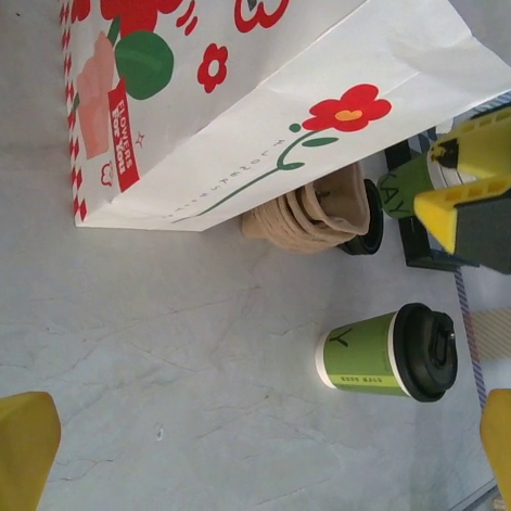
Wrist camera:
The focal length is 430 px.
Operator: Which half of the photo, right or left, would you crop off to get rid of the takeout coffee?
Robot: Right.
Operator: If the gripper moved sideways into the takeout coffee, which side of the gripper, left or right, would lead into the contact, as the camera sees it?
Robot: Right.
